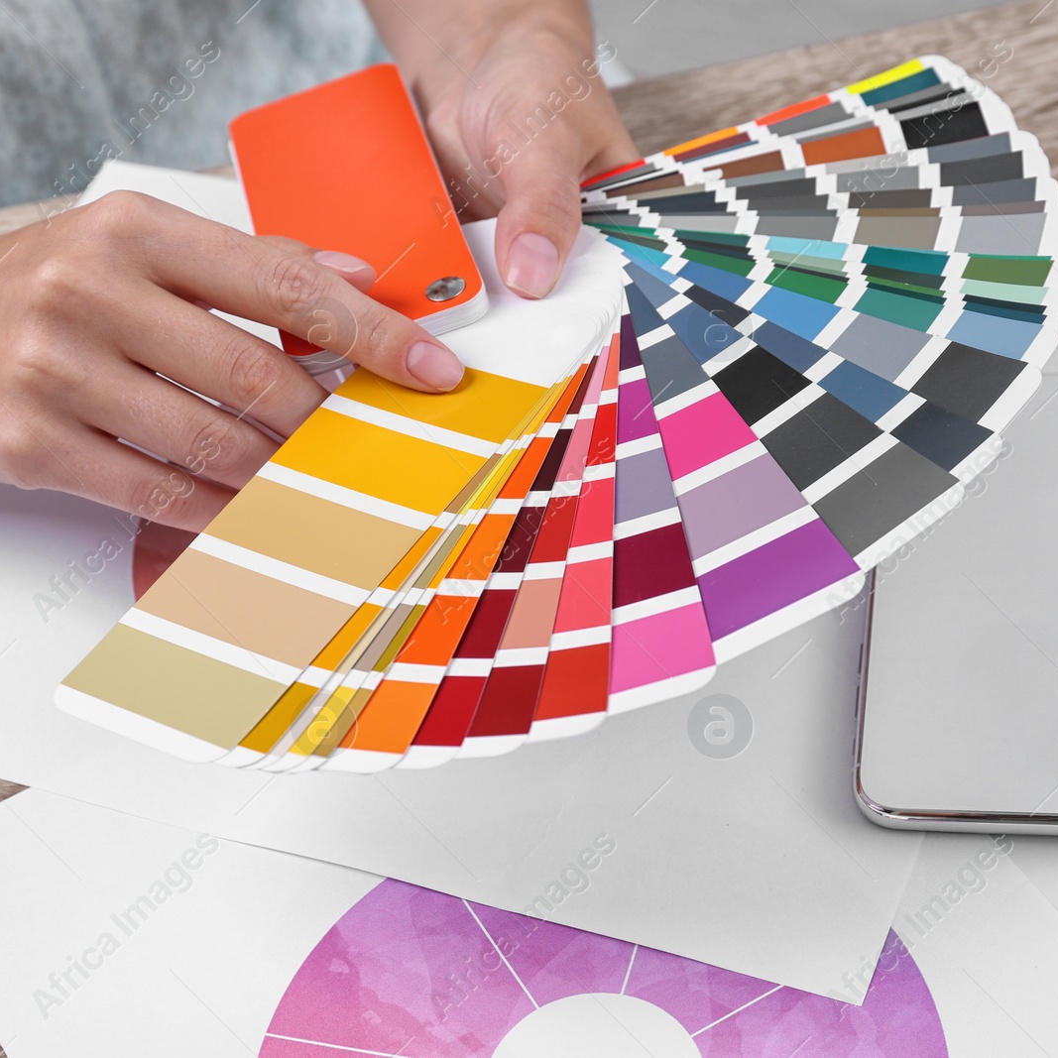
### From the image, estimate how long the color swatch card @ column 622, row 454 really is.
0.247 m.

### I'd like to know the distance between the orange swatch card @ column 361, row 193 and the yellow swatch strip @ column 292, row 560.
0.129 m.

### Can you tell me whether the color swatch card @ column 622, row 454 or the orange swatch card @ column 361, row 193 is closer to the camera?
The color swatch card.

